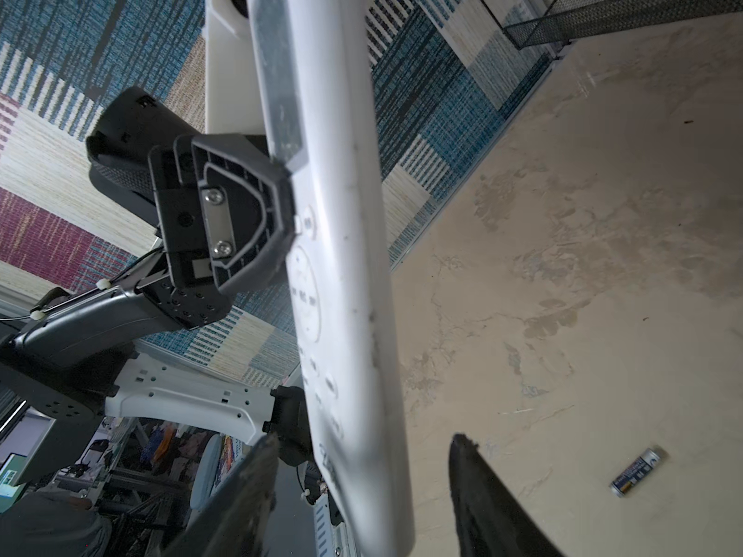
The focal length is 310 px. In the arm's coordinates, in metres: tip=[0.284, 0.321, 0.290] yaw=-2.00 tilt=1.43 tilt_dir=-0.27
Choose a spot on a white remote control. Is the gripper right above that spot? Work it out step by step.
White remote control: at (309, 37)
Going straight down, the gripper lands: below the image
Error right in the image ≈ 0.064 m
Error up in the image ≈ 0.036 m
Image right, in the arm's axes = (cos(yaw), sin(yaw)) = (cos(-2.00), sin(-2.00)) = (-0.416, -0.909)
Image up, in the arm's axes = (-sin(yaw), cos(yaw)) = (0.909, -0.416)
Move = error right × image right + error up × image up = 0.064 × (-0.416, -0.909) + 0.036 × (0.909, -0.416) = (0.006, -0.073) m
Target = tip + move = (0.284, 0.321) + (0.006, -0.073) = (0.290, 0.248) m
Length of the move = √(0.006² + (-0.073)²) = 0.073 m
Lined up (within 0.02 m)? 0.073 ≥ 0.02, so no
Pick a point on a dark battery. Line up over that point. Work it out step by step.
Dark battery: at (638, 470)
Going straight down, the gripper lands: below the image
Error right in the image ≈ 0.023 m
Error up in the image ≈ 0.053 m
Image right, in the arm's axes = (cos(yaw), sin(yaw)) = (cos(-2.00), sin(-2.00)) = (-0.416, -0.909)
Image up, in the arm's axes = (-sin(yaw), cos(yaw)) = (0.909, -0.416)
Move = error right × image right + error up × image up = 0.023 × (-0.416, -0.909) + 0.053 × (0.909, -0.416) = (0.039, -0.043) m
Target = tip + move = (0.284, 0.321) + (0.039, -0.043) = (0.323, 0.278) m
Length of the move = √(0.039² + (-0.043)²) = 0.058 m
Already lined up (within 0.02 m)? 0.058 ≥ 0.02, so no
